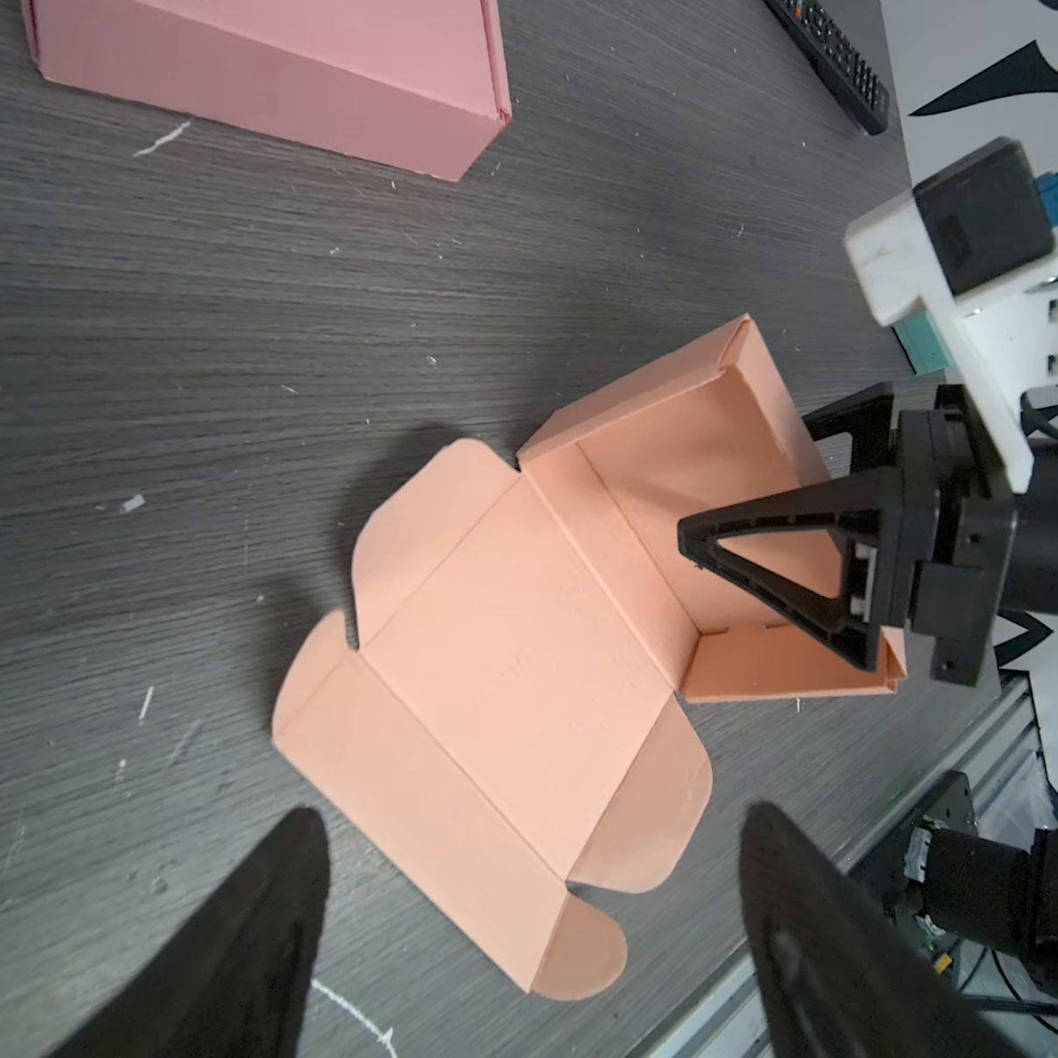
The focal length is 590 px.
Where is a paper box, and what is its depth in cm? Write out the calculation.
Position in the image: (368, 78)
Opposite edges: (91, 89), (507, 89)
Apparent size = 507 − 91 = 416 px
Physical size ≈ 14.3 cm
Depth = focal length × physical size / apparent size = 590 × 14.3 / 416 = 20.3 cm
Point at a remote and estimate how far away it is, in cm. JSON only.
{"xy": [850, 78], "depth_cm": 49.5}
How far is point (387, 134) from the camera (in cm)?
23.2
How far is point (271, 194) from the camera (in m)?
0.220
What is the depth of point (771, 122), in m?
0.446
